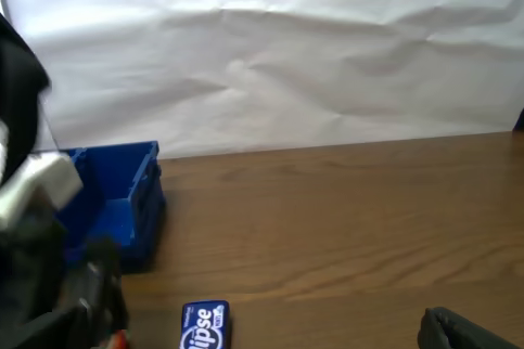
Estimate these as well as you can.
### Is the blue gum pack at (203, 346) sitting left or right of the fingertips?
left

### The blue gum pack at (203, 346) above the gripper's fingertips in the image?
no

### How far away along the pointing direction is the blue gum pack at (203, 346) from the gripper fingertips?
about 9.8 cm

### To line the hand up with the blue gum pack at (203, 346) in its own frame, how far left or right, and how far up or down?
left by 4.1 cm, down by 13.8 cm

